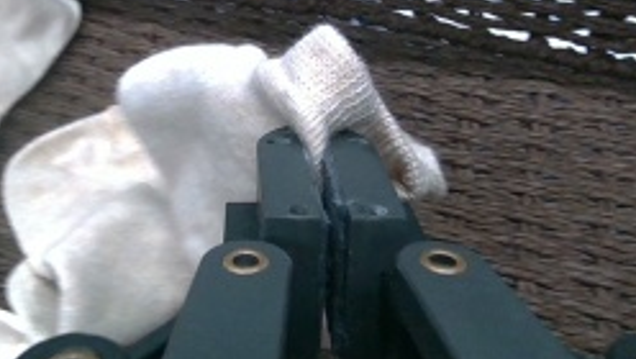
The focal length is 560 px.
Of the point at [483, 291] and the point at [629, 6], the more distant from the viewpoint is the point at [629, 6].
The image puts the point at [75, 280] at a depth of 169mm.
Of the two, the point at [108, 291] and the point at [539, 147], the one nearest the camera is the point at [108, 291].
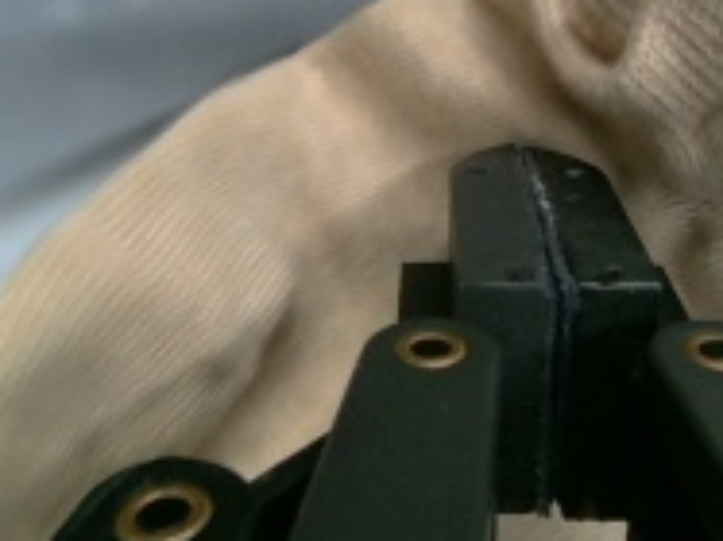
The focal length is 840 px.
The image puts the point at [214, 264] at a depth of 88mm.
